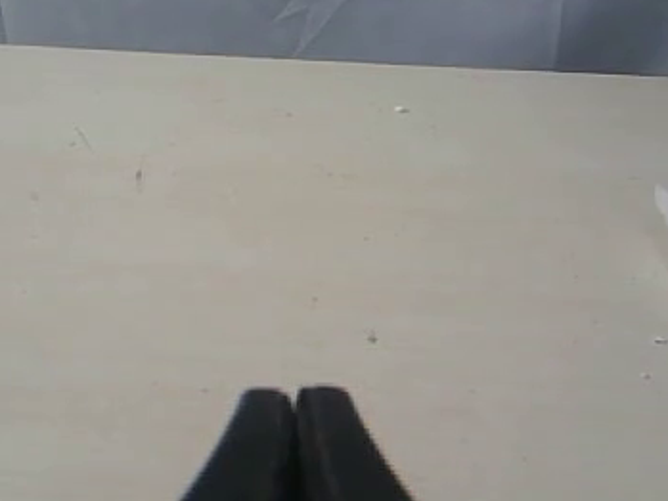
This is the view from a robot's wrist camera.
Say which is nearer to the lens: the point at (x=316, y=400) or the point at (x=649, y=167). The point at (x=316, y=400)
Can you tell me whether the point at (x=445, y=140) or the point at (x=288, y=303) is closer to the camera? The point at (x=288, y=303)
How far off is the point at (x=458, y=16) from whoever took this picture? 78.6 cm
